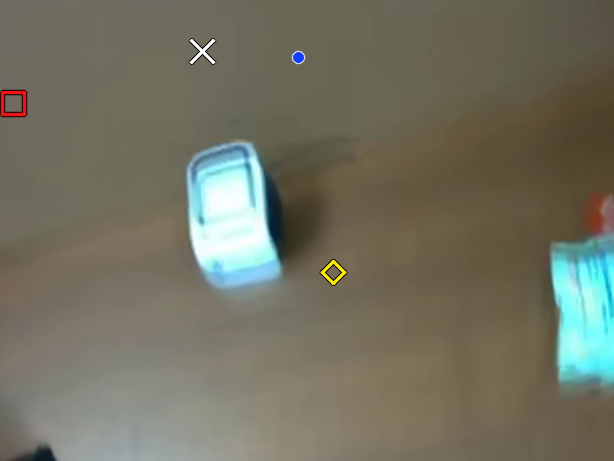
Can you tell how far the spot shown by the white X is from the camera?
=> About 70.7 cm
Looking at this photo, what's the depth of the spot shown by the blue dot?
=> About 71.3 cm
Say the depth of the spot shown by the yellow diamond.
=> About 71.4 cm
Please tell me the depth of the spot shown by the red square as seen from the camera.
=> About 75.8 cm
